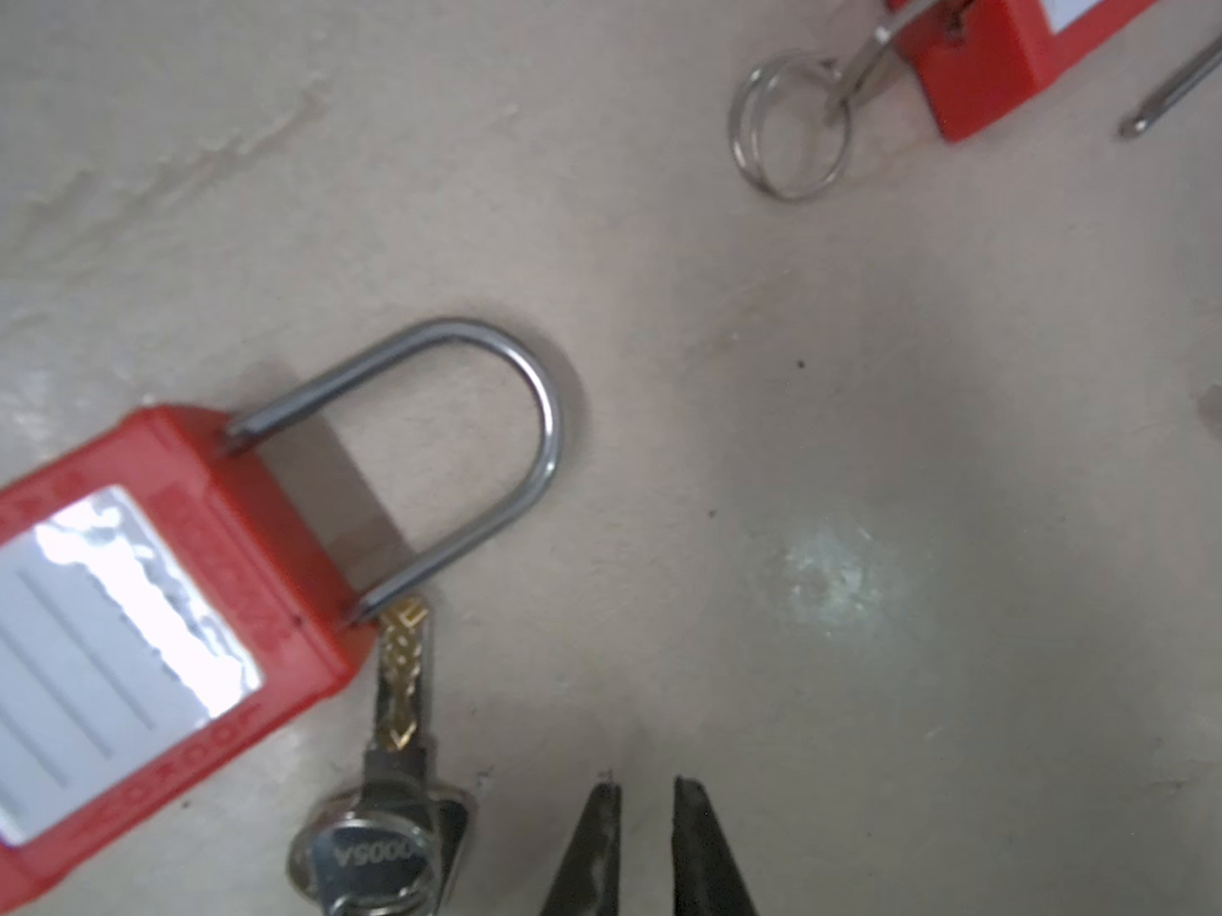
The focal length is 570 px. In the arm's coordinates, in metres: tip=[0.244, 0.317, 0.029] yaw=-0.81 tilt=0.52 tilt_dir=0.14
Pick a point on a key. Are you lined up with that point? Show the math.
Key: at (373, 853)
Spot straight below the gripper: (621, 784)
Gap right in the picture ~ -0.042 m
Gap up in the picture ~ 0.000 m
Picture right, in the arm's axes = (cos(yaw), sin(yaw)) = (cos(-0.81), sin(-0.81)) = (0.689, -0.724)
Picture up, in the arm's axes = (-sin(yaw), cos(yaw)) = (0.724, 0.689)
Move = gap right * picture right + gap up * picture up = -0.042 * (0.689, -0.724) + 0.000 * (0.724, 0.689) = (-0.029, 0.030) m
Goal = tip + move = (0.244, 0.317) + (-0.029, 0.030) = (0.215, 0.347) m
Length of the move = sqrt((-0.029)**2 + 0.030**2) = 0.042 m
Lined up (within 0.02 m)? 0.042 >= 0.02, so no
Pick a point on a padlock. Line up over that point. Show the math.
Padlock: at (103, 627)
Spot straight below the gripper: (621, 784)
Gap right in the picture ~ -0.067 m
Gap up in the picture ~ 0.039 m
Picture right, in the arm's axes = (cos(yaw), sin(yaw)) = (cos(-0.81), sin(-0.81)) = (0.689, -0.724)
Picture up, in the arm's axes = (-sin(yaw), cos(yaw)) = (0.724, 0.689)
Move = gap right * picture right + gap up * picture up = -0.067 * (0.689, -0.724) + 0.039 * (0.724, 0.689) = (-0.018, 0.075) m
Goal = tip + move = (0.244, 0.317) + (-0.018, 0.075) = (0.226, 0.392) m
Length of the move = sqrt((-0.018)**2 + 0.075**2) = 0.077 m
Lined up to begin with (within 0.02 m)? 0.077 >= 0.02, so no
